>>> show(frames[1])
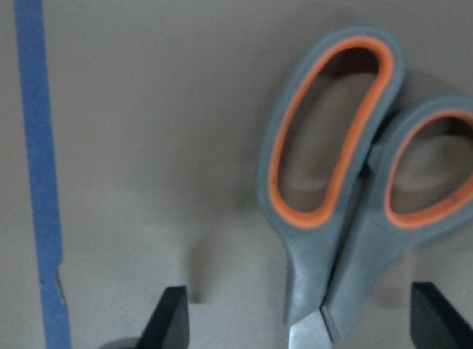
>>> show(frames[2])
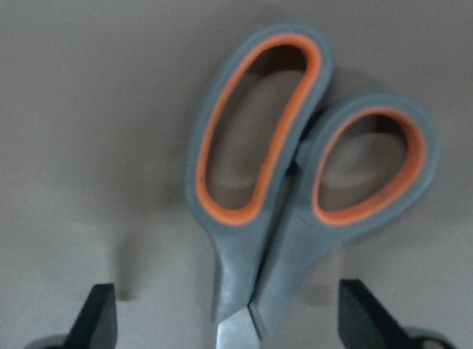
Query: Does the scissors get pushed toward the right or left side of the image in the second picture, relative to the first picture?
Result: left
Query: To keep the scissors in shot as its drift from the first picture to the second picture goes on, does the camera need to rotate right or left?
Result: left
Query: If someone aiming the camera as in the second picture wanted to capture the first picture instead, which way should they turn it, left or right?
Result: left
